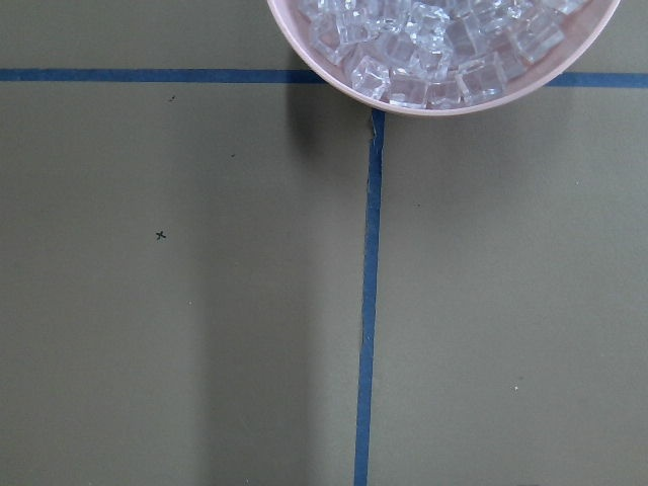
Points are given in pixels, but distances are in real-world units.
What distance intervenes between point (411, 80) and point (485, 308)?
0.177m

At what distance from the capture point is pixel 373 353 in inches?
14.32

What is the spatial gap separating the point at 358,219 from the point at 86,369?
256 mm

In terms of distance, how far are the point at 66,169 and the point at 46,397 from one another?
0.191 metres

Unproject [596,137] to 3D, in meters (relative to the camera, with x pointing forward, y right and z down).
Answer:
(0.340, 0.198, -0.076)

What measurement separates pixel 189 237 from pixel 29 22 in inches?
8.55

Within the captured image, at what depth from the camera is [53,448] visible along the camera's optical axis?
0.393 metres

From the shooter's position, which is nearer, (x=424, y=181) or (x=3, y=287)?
(x=424, y=181)

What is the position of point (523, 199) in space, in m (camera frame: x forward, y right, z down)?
(0.347, 0.147, -0.031)

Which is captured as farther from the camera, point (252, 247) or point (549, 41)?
point (252, 247)

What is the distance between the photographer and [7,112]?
38.1cm

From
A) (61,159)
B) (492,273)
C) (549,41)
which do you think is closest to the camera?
(549,41)

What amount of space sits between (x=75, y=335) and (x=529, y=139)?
390 millimetres

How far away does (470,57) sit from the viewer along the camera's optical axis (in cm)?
28.8

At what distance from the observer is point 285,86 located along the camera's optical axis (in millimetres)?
359

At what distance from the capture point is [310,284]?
1.199 ft

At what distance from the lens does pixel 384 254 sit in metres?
0.359

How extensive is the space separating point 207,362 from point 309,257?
0.391 feet

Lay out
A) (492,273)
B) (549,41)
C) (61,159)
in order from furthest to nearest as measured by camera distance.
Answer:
(61,159), (492,273), (549,41)

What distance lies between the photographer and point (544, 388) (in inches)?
13.91

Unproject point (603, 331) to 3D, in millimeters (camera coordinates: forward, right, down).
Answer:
(347, 207, 67)

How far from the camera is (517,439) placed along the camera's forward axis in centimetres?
35.7

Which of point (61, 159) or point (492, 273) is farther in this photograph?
point (61, 159)
